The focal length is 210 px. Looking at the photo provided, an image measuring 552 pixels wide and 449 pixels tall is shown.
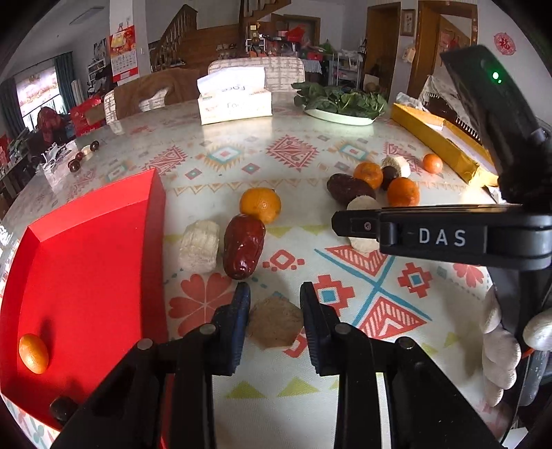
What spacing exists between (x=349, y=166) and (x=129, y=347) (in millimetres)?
295

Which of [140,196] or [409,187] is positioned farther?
[140,196]

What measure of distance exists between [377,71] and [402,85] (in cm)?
93.3

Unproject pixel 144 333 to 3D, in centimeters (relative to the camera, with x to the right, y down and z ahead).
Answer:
(-6.8, 5.2, 8.6)

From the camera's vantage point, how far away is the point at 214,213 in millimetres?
194

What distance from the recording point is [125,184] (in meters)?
0.182

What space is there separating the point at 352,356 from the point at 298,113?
454 mm

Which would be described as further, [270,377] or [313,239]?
[313,239]

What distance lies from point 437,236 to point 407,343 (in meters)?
0.043

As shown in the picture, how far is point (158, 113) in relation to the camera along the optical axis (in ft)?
1.575

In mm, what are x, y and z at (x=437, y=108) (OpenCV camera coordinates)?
(1294, -985, 1093)

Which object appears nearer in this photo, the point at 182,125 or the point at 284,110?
the point at 182,125

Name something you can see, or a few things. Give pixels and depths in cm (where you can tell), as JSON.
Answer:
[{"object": "yellow box", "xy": [437, 142], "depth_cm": 30.4}, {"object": "orange", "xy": [260, 204], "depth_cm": 16.0}, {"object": "red date", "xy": [243, 246], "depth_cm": 13.7}, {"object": "bench", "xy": [242, 145], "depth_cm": 29.0}, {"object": "tissue pack", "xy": [235, 100], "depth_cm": 33.4}, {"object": "red tray", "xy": [86, 263]}]

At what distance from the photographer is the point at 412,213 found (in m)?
0.075

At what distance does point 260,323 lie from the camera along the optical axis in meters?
0.106

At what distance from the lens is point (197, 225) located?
145 mm

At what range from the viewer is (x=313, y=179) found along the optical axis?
0.231 metres

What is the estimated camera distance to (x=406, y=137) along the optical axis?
357 mm
